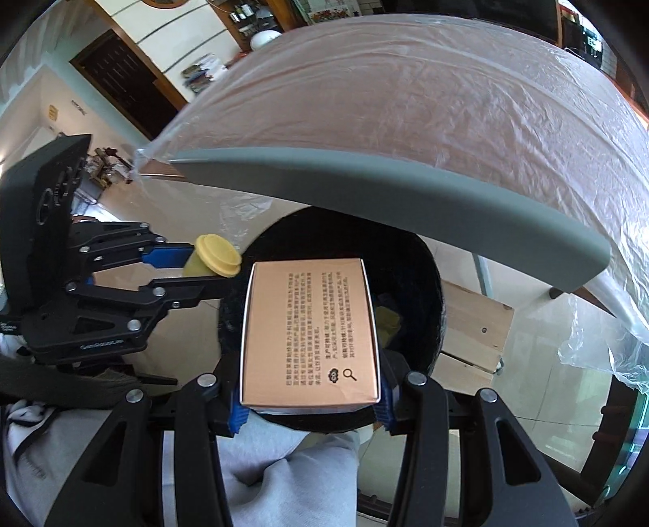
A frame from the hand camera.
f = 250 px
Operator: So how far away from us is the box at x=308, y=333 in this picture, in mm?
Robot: 76
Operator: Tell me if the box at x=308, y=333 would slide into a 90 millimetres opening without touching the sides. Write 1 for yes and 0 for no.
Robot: 1
